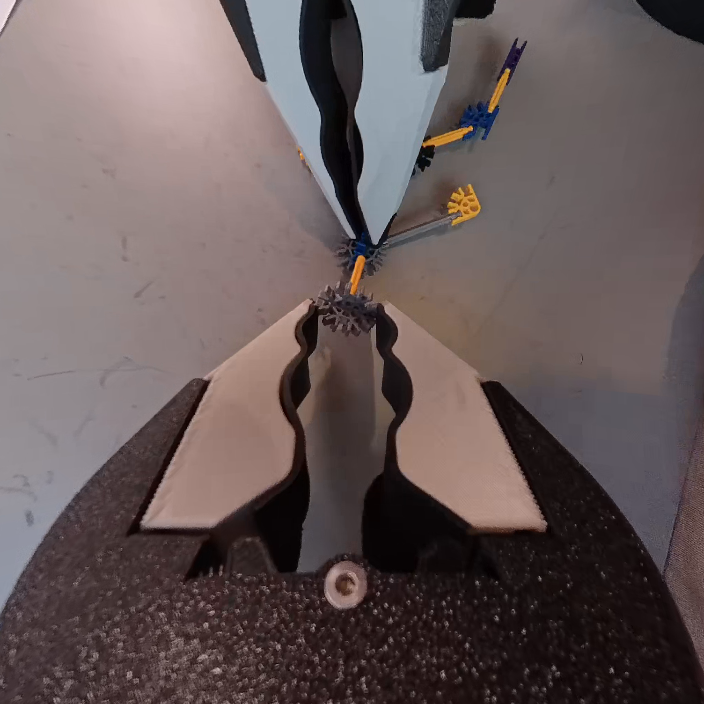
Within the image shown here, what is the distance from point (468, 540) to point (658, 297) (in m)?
0.199

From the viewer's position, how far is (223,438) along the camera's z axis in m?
0.080

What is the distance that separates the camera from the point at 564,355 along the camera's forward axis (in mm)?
183

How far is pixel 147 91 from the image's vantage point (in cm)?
16.6

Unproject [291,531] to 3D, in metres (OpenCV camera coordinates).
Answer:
(-0.024, 0.071, 0.152)

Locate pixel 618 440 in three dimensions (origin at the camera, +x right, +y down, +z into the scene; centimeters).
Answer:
(12.8, 4.2, 18.2)

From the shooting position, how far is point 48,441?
0.146 m

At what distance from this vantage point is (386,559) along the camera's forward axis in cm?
16.0

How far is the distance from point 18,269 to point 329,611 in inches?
7.00

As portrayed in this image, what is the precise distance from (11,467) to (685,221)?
0.333 m

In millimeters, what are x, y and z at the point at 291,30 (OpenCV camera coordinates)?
(-19, -100, 116)

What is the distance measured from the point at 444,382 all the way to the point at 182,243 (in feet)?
0.423

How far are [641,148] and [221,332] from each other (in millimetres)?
239

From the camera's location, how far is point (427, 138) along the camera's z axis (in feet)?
0.572

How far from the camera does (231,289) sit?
0.163 meters

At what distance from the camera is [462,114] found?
0.606 ft

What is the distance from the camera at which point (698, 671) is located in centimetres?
4.9

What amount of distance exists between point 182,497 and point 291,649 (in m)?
0.033
